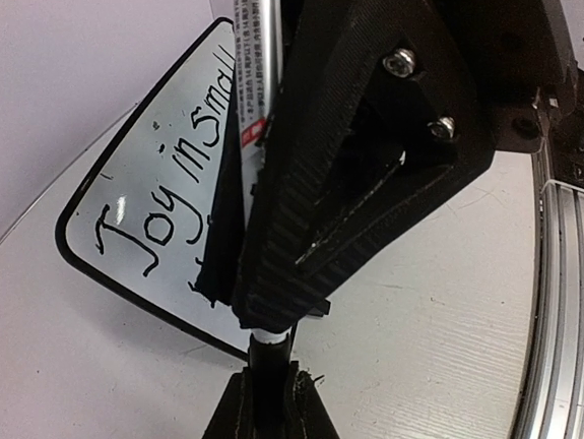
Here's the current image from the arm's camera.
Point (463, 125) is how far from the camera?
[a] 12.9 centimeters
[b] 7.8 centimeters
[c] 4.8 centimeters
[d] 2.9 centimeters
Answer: [b] 7.8 centimeters
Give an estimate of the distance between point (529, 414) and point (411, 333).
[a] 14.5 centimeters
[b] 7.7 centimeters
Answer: [a] 14.5 centimeters
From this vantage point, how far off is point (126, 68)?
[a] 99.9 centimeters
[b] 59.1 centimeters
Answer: [b] 59.1 centimeters
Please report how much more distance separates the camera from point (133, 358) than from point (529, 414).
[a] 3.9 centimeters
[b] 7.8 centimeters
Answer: [b] 7.8 centimeters
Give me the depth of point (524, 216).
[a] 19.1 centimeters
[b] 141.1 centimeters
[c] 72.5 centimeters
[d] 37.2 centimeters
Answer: [d] 37.2 centimeters
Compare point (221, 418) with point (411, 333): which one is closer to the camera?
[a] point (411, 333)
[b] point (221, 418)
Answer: [b] point (221, 418)
